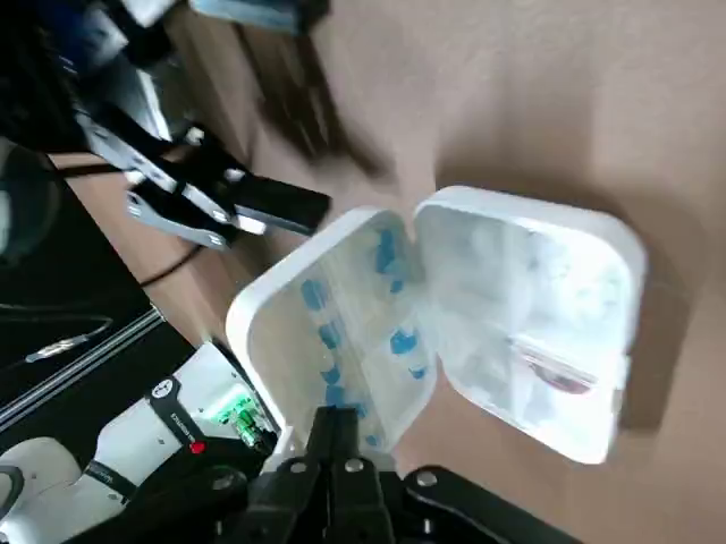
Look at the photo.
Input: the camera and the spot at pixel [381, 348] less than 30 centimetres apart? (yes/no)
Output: Yes.
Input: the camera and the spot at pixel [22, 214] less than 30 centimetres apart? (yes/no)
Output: Yes.
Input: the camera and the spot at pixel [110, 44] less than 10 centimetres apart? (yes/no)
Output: No.
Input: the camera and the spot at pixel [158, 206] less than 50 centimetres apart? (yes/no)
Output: Yes.
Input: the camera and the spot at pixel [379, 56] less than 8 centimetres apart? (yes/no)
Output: No.
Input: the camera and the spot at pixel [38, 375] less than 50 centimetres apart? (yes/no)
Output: No.
